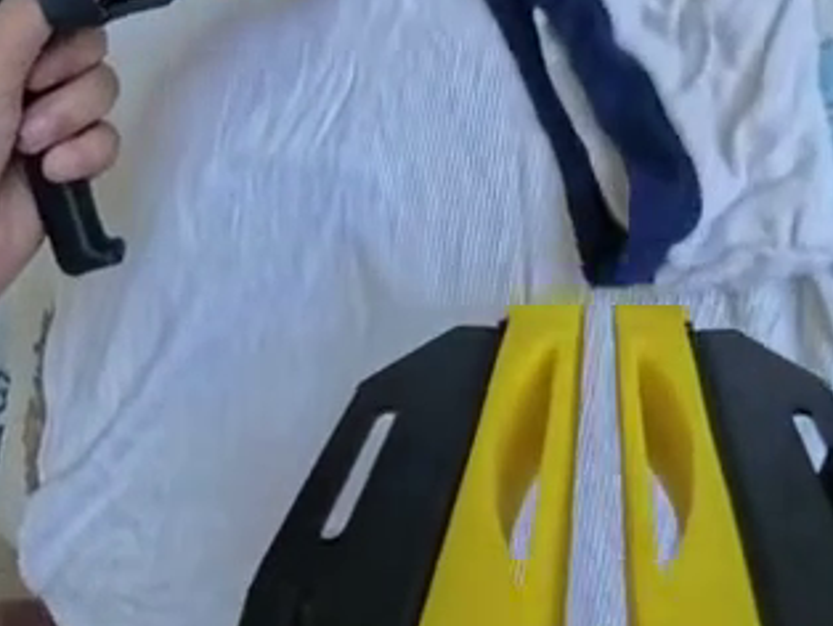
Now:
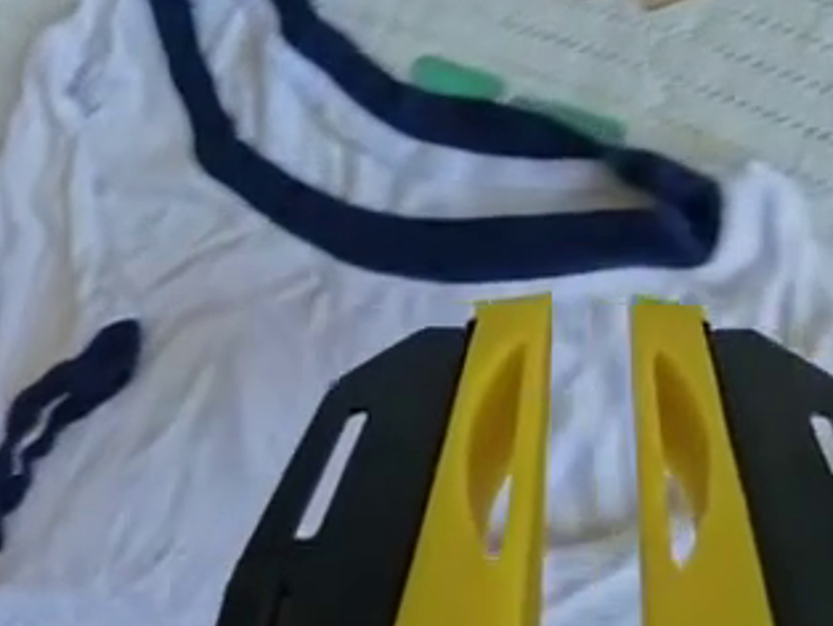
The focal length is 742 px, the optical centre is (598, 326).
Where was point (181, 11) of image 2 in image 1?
out of view
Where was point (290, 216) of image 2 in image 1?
out of view
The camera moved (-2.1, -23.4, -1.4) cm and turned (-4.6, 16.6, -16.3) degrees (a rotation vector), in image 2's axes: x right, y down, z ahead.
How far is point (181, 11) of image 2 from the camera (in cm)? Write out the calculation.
Same point in image 1: out of view, so can't triangulate
Depth by eye ≈ 23.7 cm
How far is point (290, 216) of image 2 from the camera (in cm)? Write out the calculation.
Same point in image 1: out of view, so can't triangulate
Depth by eye ≈ 22.5 cm
